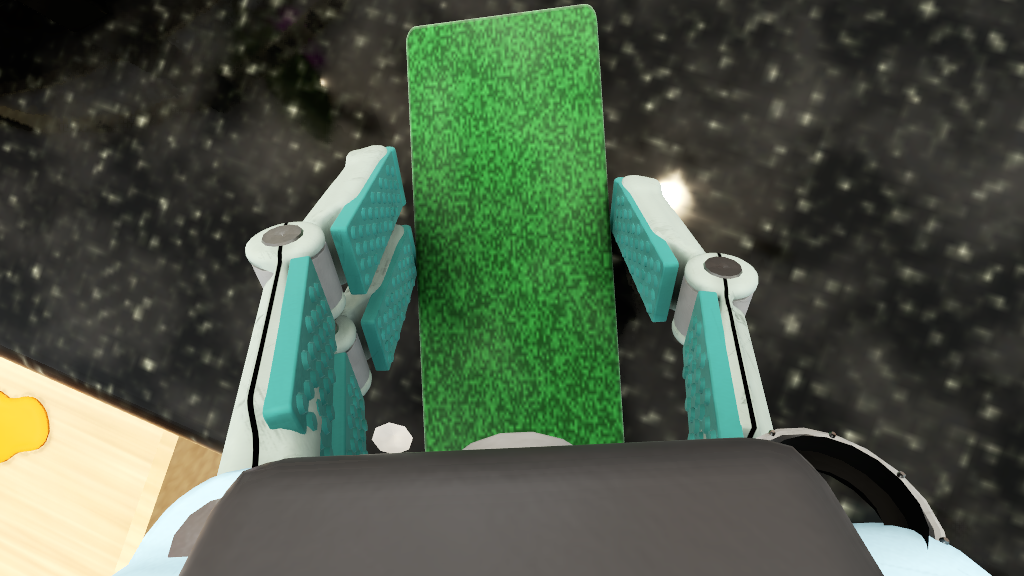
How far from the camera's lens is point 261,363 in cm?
6.4

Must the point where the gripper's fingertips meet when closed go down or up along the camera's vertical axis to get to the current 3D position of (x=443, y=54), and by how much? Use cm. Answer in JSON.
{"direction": "up", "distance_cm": 6.3}

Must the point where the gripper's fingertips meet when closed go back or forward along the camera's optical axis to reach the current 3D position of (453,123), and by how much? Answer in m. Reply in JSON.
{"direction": "forward", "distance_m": 0.019}

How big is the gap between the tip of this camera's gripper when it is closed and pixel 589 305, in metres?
0.035

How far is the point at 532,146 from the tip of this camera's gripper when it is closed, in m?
0.035

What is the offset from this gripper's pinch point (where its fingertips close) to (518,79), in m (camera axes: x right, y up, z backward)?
(0.002, 0.053, -0.016)

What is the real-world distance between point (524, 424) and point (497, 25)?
0.131m

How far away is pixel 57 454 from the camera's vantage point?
16.36 inches

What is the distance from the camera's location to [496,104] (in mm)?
149

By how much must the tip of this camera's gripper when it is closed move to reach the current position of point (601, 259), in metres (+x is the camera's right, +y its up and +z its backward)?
(0.029, -0.007, -0.011)

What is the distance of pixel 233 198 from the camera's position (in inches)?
8.21

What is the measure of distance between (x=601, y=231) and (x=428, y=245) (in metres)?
0.057

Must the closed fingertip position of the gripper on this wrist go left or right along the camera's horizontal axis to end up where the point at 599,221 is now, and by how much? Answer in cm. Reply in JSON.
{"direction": "right", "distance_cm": 2.8}

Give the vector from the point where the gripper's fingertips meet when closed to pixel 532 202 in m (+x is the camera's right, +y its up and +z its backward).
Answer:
(0.007, 0.012, -0.014)

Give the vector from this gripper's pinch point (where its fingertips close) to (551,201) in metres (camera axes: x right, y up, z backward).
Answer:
(0.013, 0.012, -0.014)

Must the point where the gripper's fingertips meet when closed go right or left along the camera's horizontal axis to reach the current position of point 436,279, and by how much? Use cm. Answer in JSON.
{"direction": "left", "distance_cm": 2.5}

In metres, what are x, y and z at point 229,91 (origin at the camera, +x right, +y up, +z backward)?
(-0.132, 0.092, -0.211)

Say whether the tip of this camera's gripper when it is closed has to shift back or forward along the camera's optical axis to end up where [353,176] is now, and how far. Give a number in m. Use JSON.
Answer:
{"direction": "back", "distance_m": 0.019}

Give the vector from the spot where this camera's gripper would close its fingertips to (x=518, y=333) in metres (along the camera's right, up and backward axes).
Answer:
(0.002, -0.031, -0.014)

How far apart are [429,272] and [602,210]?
0.060 metres
